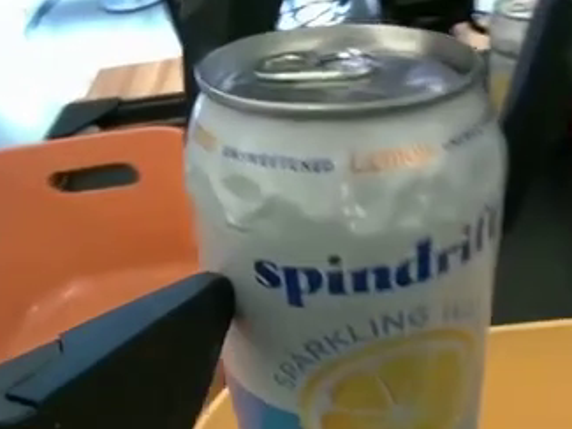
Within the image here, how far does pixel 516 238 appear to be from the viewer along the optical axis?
1.309 feet

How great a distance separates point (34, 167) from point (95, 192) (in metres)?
0.041

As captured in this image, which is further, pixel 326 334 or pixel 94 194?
pixel 94 194

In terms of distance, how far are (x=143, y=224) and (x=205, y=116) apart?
0.342 meters

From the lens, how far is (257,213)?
94 mm

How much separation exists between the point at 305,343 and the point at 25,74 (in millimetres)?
2906

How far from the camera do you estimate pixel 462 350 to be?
0.107 metres

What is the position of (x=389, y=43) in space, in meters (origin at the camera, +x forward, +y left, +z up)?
(0.105, -0.020, 0.032)

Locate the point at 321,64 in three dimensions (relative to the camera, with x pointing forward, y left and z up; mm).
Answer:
(100, -6, 27)

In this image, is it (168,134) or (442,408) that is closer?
(442,408)

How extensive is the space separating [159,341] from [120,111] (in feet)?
1.863

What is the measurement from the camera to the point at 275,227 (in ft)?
0.305

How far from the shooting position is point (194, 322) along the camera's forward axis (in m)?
0.095

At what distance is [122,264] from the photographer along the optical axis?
45.9 centimetres

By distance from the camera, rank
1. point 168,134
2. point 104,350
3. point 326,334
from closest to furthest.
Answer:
point 104,350, point 326,334, point 168,134

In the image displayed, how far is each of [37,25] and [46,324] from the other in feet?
9.956

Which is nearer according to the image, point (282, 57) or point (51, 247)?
point (282, 57)

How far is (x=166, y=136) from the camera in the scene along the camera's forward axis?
380 millimetres

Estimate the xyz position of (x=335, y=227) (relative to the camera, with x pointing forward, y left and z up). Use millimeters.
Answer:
(89, -8, -2)

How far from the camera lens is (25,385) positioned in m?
0.069

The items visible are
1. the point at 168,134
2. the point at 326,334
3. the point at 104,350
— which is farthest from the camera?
the point at 168,134

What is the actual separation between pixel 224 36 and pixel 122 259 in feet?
1.199

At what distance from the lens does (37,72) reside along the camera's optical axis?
268.3 centimetres
